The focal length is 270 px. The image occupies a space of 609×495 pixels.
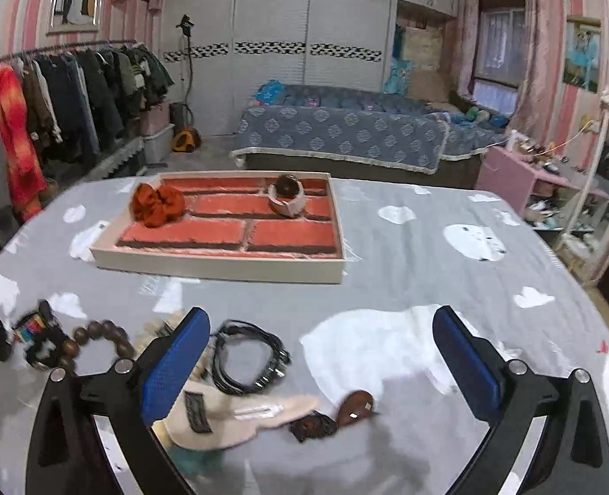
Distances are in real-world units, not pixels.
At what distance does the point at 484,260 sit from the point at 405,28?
12.489 feet

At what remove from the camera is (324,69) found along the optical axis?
2898 millimetres

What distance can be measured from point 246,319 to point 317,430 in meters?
0.134

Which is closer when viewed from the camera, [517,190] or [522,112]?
[517,190]

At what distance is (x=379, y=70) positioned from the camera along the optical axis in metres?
2.888

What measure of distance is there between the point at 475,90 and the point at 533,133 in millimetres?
1460

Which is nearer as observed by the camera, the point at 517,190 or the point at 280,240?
the point at 280,240

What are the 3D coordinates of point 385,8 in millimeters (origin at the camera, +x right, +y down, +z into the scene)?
(981, -3012, 2321)

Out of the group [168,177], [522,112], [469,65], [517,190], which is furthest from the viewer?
[469,65]

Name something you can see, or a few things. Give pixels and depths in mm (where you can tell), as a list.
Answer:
- orange scrunchie (158, 205): 380 mm
- beige strap (240, 420): 166 mm
- black cord necklace (248, 361)
- table cover (451, 271): 317 mm
- pink side table (521, 174): 1249 mm
- bracelet roll (287, 198)

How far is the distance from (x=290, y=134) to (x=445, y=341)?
155.7 centimetres

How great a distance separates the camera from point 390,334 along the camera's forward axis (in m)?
0.249

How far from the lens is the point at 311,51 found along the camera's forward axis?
2.743 meters

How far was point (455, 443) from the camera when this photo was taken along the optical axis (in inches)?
5.99

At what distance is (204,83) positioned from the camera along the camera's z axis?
289.6 centimetres

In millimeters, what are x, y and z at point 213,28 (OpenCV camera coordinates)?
(-1193, -2704, 2449)

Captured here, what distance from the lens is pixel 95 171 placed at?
1525 mm

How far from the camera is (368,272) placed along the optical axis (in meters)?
0.321
